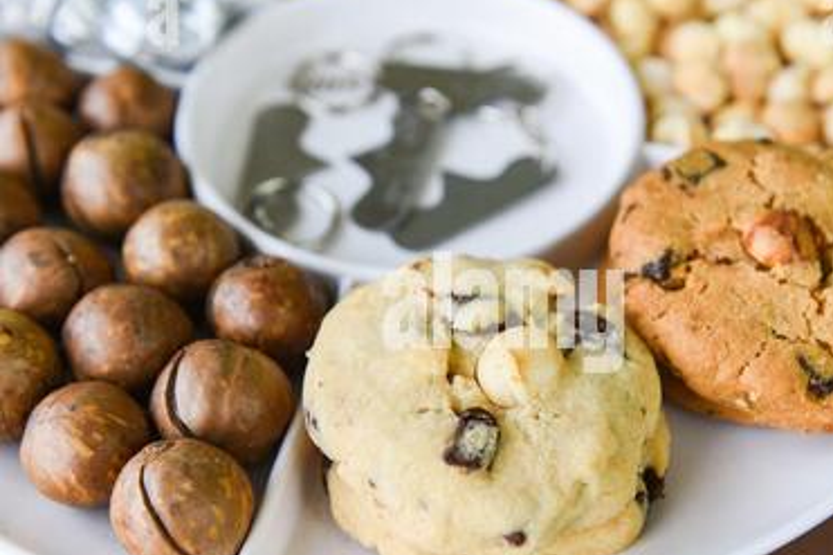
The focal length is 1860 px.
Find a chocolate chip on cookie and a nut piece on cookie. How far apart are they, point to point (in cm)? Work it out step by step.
Chocolate chip on cookie: at (474, 441), depth ~ 30.6 cm
Nut piece on cookie: at (519, 367), depth ~ 31.1 cm
Difference in the image plane ~ 1.4 cm
Depth difference = 31.1 - 30.6 = 0.5 cm
Total distance = sqrt(difference in the image plane**2 + depth difference**2) = sqrt(1.4**2 + 0.5**2) = 1.5 cm
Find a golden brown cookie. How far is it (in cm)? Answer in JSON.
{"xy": [777, 290], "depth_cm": 33.2}
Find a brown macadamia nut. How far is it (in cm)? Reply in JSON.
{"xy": [182, 506], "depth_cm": 30.4}
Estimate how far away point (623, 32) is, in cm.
41.3
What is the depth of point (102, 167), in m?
0.355
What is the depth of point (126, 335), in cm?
32.7
